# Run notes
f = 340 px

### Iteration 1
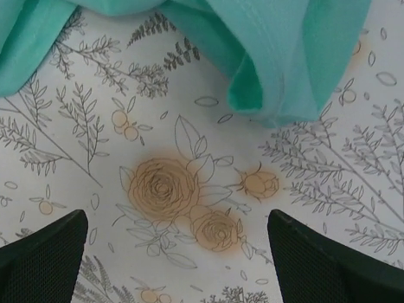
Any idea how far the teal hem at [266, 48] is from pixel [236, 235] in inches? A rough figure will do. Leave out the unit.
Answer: 5
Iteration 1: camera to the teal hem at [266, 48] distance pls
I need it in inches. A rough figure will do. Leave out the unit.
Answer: 5
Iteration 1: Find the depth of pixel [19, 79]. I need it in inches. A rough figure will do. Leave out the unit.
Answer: 7

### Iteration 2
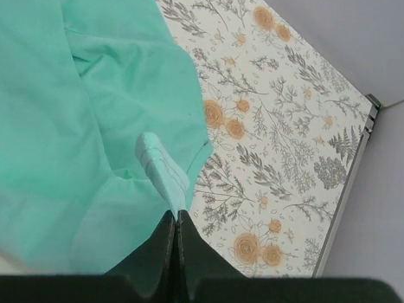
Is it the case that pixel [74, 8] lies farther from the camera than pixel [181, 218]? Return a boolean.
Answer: true
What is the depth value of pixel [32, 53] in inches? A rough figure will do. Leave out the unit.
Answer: 14

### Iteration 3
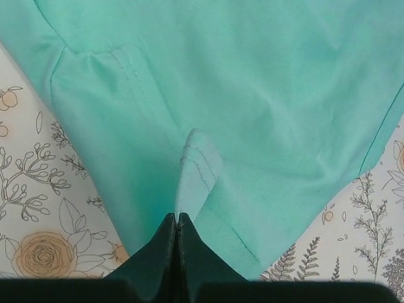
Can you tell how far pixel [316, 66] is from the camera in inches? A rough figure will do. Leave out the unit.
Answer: 10
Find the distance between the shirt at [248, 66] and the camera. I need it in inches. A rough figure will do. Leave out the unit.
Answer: 9
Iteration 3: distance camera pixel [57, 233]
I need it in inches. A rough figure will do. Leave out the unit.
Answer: 9
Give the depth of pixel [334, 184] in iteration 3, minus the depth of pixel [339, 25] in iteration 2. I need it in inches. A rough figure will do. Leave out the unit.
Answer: -12
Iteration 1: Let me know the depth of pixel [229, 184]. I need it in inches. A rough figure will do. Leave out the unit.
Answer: 8
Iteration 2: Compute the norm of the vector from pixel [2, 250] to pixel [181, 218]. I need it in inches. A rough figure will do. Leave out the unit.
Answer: 10
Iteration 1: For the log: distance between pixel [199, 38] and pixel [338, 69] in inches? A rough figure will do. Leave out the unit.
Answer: 3
